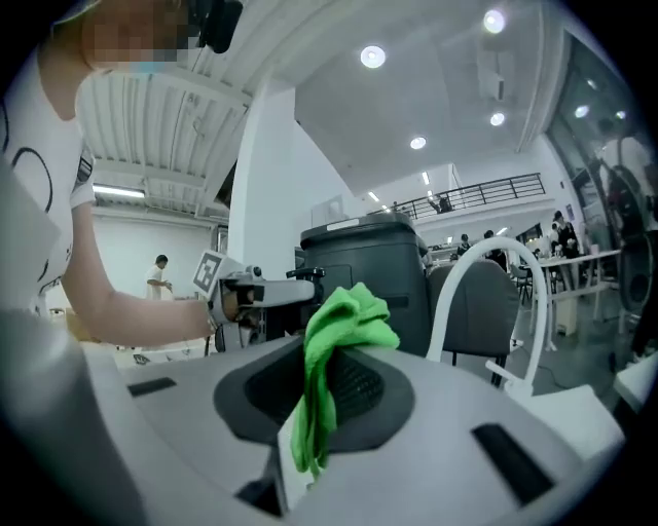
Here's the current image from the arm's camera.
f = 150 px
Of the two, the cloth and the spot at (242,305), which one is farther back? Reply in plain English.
Looks like the spot at (242,305).
